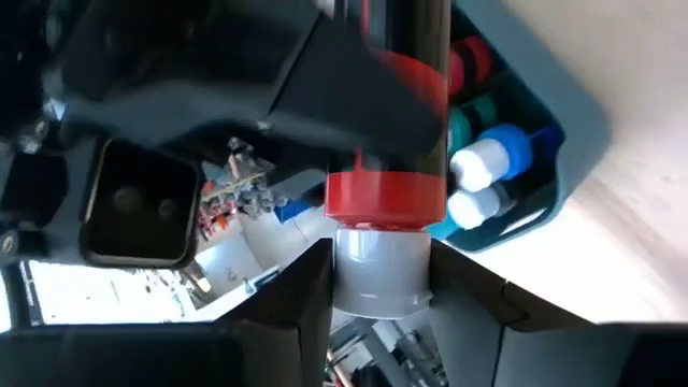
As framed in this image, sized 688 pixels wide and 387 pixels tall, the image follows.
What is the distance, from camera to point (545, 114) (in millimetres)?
230

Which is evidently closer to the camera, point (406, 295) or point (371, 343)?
point (406, 295)

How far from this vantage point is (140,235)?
0.132 metres

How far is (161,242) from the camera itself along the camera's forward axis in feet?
0.459

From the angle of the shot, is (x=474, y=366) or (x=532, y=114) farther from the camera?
(x=532, y=114)

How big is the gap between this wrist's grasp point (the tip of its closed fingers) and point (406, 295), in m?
0.023

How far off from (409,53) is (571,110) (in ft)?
0.575

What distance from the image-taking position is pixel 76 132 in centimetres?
11.4

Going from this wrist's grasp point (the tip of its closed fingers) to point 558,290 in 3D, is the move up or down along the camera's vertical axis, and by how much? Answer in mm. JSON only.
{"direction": "down", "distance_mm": 70}

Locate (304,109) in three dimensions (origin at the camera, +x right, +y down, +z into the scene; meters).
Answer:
(-0.009, -0.019, 0.077)

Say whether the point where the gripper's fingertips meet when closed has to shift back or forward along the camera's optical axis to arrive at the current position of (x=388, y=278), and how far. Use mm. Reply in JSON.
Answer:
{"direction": "back", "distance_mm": 23}

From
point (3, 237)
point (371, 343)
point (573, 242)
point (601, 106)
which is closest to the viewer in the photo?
point (3, 237)

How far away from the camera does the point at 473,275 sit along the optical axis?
0.077m

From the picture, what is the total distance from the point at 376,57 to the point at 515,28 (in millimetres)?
209

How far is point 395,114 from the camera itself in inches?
3.05

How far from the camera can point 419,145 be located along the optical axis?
81 mm

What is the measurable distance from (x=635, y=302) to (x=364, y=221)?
0.949ft

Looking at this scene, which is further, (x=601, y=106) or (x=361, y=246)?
(x=601, y=106)

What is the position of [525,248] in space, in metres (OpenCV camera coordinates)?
(0.174, 0.051, 0.338)

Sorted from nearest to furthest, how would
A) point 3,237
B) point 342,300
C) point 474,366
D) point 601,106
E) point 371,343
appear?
point 474,366, point 342,300, point 3,237, point 601,106, point 371,343

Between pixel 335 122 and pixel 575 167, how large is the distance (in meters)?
0.178

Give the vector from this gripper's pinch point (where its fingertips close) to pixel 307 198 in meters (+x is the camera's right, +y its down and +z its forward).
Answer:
(-0.030, -0.018, 0.069)

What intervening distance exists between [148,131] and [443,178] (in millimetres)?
78

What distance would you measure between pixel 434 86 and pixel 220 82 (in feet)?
0.172

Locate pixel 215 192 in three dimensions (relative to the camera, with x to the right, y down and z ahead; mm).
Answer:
(-1056, -31, 2796)

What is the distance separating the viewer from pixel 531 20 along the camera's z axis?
23.6 centimetres

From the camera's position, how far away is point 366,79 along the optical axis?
0.254 ft
